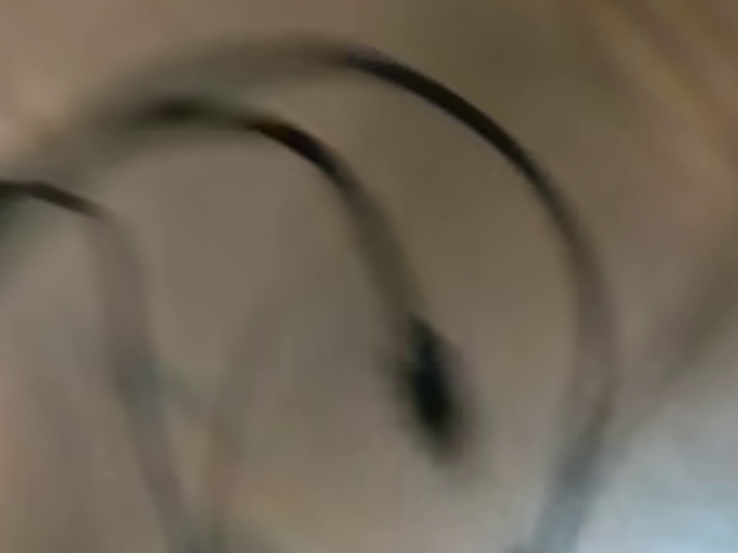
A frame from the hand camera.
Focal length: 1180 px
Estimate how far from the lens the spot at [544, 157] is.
35.7cm
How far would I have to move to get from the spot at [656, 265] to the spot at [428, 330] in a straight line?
8.5cm
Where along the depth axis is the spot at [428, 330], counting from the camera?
37.9cm
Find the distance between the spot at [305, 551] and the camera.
40.1cm
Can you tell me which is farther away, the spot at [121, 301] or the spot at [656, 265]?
the spot at [121, 301]
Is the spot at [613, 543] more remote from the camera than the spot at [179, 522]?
no
